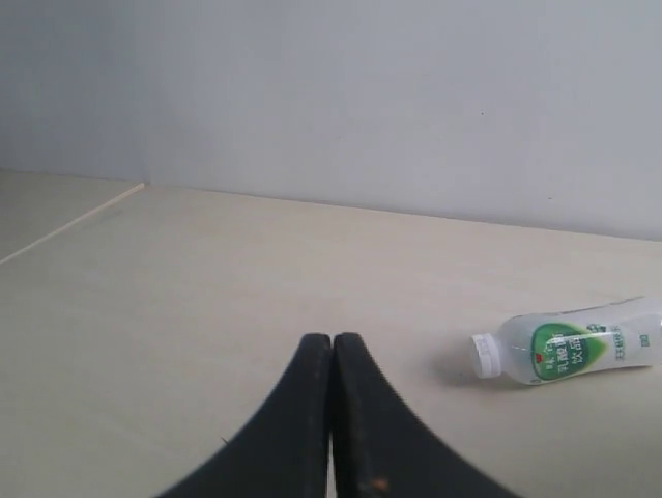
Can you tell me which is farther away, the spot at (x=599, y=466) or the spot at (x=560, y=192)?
The spot at (x=560, y=192)
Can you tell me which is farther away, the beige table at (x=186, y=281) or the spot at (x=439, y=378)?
The beige table at (x=186, y=281)
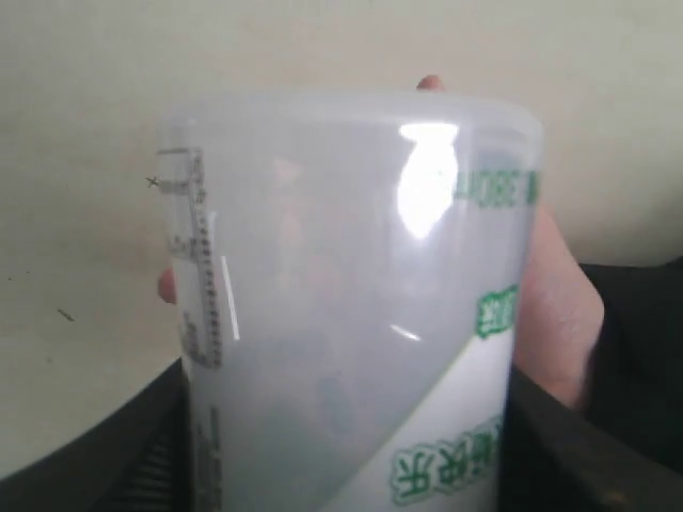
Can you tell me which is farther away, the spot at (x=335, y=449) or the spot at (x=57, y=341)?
The spot at (x=57, y=341)
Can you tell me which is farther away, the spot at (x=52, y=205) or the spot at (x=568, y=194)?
The spot at (x=52, y=205)
